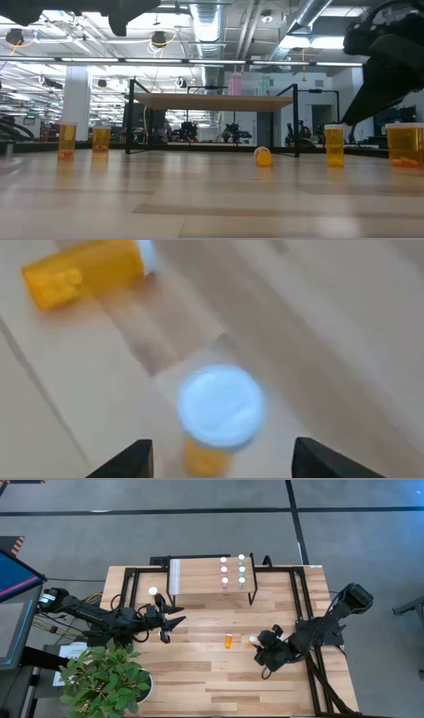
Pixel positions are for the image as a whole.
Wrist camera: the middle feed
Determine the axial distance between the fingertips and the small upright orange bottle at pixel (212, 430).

0.007 meters

